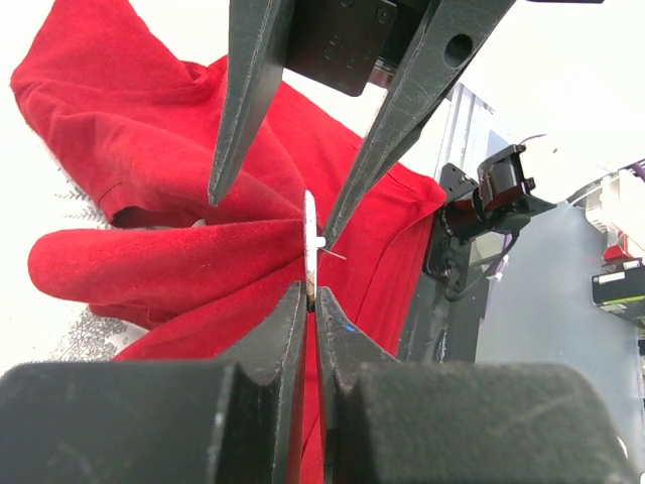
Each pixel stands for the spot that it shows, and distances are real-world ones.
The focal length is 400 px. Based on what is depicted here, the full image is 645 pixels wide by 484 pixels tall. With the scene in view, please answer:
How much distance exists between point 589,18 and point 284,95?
0.458 metres

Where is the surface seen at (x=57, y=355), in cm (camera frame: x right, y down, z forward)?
(-19.9, 8.5, 30.3)

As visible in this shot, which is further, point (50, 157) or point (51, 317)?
point (50, 157)

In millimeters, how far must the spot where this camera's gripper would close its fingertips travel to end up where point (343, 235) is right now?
323

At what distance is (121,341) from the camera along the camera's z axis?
1.069ft

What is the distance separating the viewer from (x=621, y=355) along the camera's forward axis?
664 mm

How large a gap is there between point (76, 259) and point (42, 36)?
323 millimetres

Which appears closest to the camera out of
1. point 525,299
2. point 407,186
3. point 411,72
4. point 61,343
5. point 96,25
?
point 411,72

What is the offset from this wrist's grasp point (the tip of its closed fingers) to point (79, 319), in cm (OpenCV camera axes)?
(-19.0, 4.2, 16.8)

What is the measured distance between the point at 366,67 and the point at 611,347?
2.382 ft

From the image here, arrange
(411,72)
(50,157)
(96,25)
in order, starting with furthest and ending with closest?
(96,25)
(50,157)
(411,72)

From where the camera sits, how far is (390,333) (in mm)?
452

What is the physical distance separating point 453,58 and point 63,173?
1.148ft

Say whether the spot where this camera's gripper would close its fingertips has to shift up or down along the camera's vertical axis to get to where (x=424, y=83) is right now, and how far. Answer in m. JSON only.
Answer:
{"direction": "up", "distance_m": 0.070}

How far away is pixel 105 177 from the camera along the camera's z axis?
0.333 meters

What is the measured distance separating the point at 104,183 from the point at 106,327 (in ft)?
0.398

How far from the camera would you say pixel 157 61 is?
0.426 m

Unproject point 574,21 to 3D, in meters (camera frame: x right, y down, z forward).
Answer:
(0.381, -0.328, 0.572)

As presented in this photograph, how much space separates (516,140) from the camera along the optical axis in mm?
736

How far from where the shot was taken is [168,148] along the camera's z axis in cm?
32.2

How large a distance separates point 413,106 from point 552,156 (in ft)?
1.189

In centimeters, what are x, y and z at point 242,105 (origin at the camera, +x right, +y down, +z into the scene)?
(-2.4, -4.7, 13.3)

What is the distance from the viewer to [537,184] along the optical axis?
0.425m

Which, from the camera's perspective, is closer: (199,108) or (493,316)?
(199,108)

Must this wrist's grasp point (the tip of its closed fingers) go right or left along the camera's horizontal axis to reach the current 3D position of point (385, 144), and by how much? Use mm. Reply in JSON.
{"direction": "right", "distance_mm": 25}

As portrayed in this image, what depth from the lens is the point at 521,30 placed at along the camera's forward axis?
601 mm

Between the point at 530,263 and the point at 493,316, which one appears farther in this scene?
the point at 530,263
